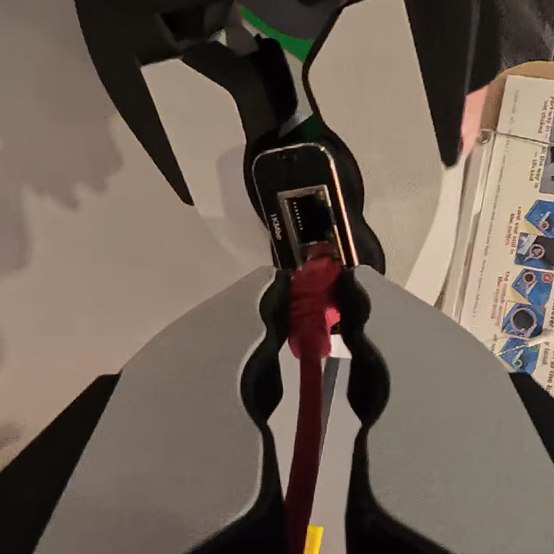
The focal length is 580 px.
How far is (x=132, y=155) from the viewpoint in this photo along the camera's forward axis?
40.2 centimetres

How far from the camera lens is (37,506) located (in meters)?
0.075

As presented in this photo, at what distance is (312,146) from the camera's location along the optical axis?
143 mm

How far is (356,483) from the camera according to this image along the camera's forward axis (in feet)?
0.248

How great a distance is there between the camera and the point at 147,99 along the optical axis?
0.159 m
